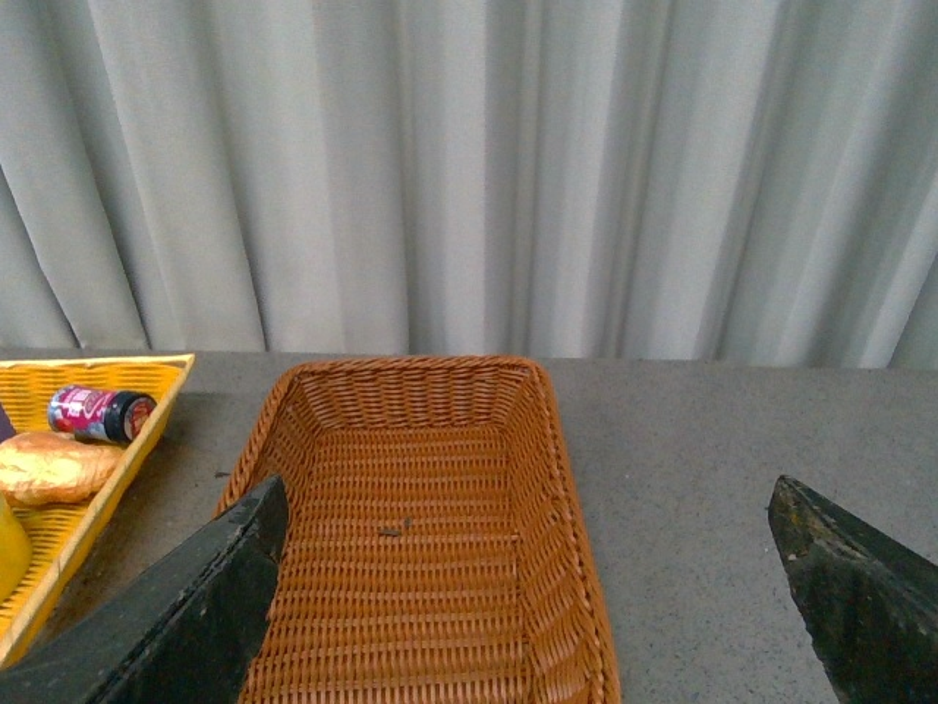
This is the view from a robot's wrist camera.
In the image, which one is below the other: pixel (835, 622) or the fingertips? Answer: Pixel (835, 622).
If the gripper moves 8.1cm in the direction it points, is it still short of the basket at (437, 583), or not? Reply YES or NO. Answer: YES.
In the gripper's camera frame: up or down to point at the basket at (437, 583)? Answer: Down.
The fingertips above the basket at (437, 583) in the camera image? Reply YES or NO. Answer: YES.
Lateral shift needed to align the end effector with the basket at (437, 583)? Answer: 3.1cm to the left.
